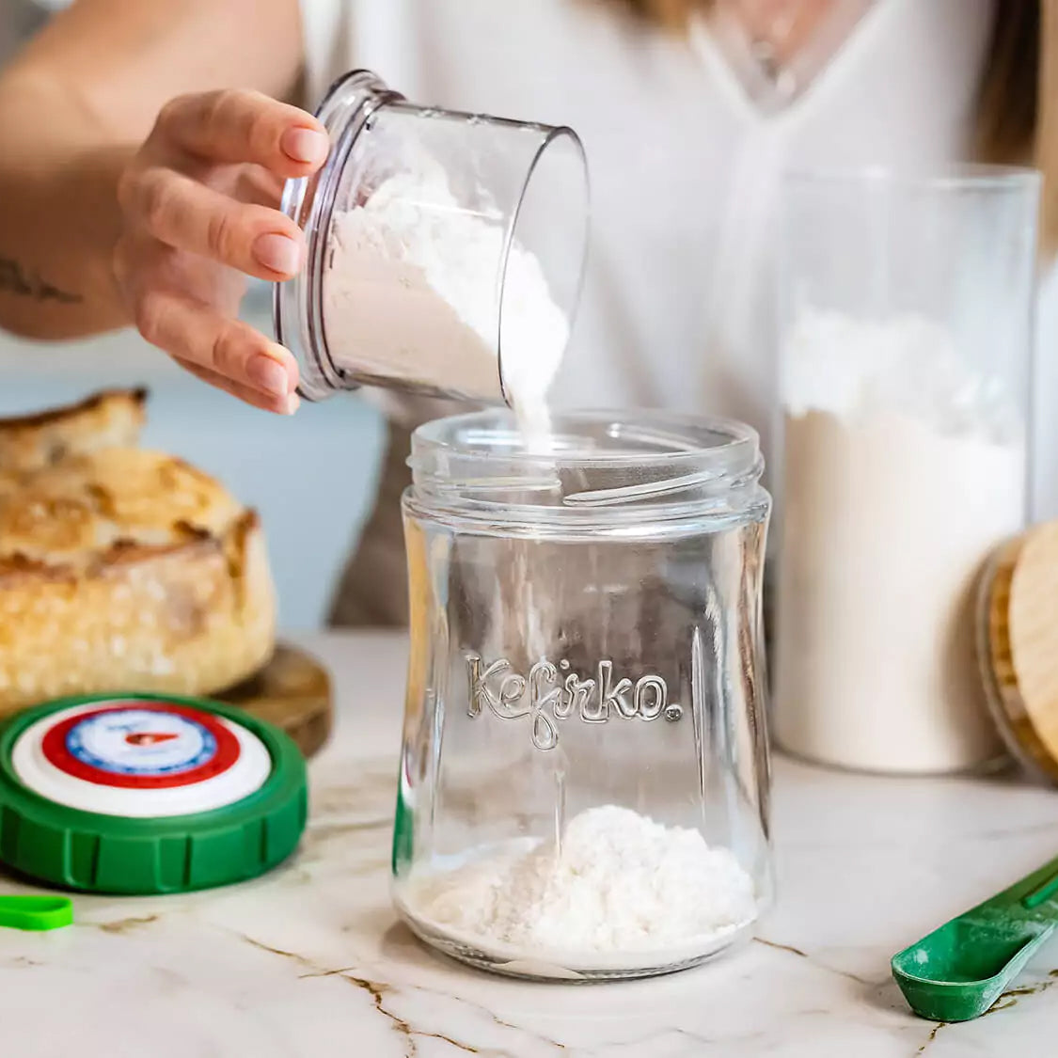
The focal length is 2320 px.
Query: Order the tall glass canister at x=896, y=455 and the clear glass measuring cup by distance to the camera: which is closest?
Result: the clear glass measuring cup
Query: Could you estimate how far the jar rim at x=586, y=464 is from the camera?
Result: ~0.575 metres
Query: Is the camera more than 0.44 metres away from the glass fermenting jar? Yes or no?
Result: yes
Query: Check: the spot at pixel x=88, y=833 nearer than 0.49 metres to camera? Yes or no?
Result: no
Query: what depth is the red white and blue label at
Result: ~0.642 metres
